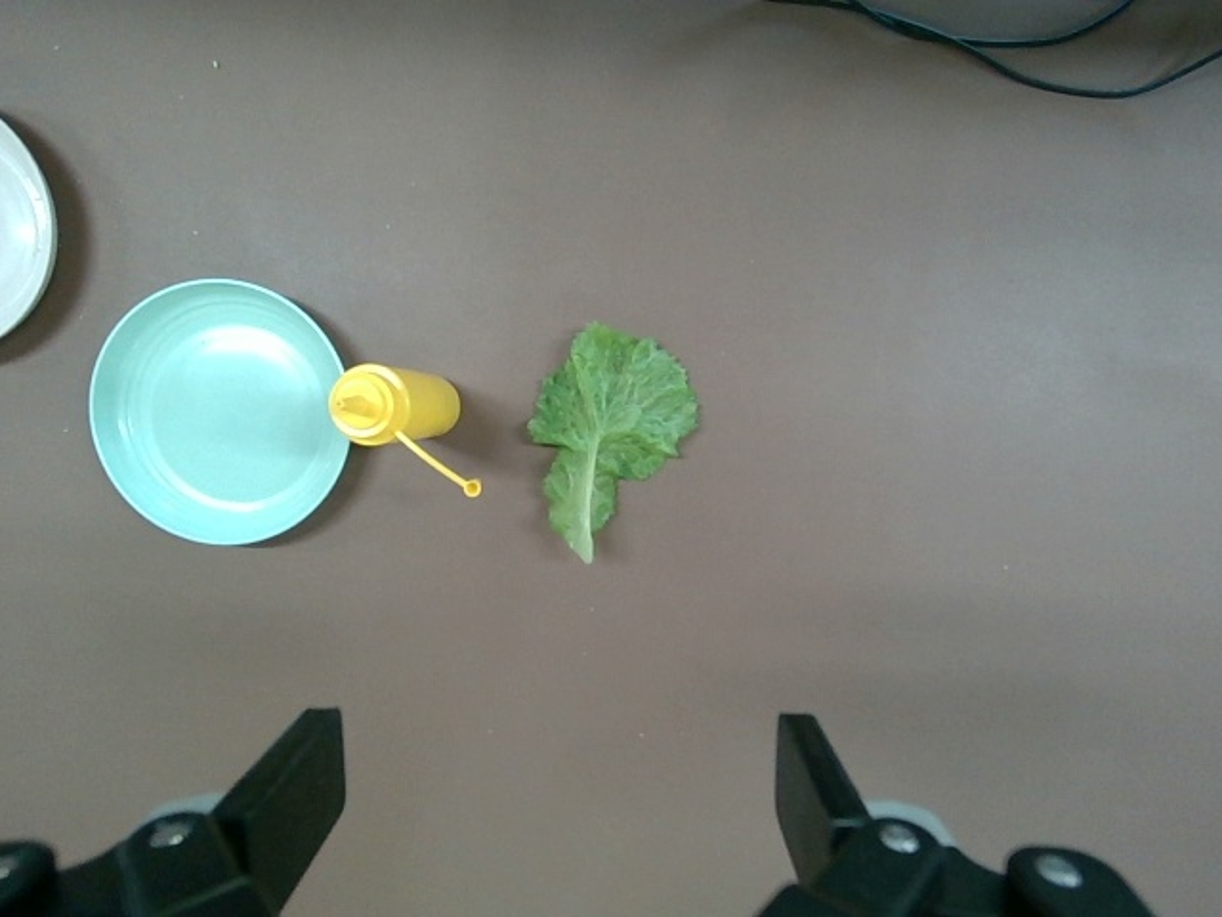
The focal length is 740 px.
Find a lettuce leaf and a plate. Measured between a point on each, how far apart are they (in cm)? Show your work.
Lettuce leaf: pixel (617, 409), depth: about 55.1 cm
Plate: pixel (218, 440), depth: about 56.8 cm
Gap across the image: about 30.9 cm
Depth gap = 56.8 - 55.1 = 1.7 cm
Distance = sqrt(gap across the image^2 + depth gap^2) = sqrt(30.9^2 + 1.7^2) = 30.9 cm
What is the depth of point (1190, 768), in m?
0.588
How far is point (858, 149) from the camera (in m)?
0.554
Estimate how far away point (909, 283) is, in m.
0.561
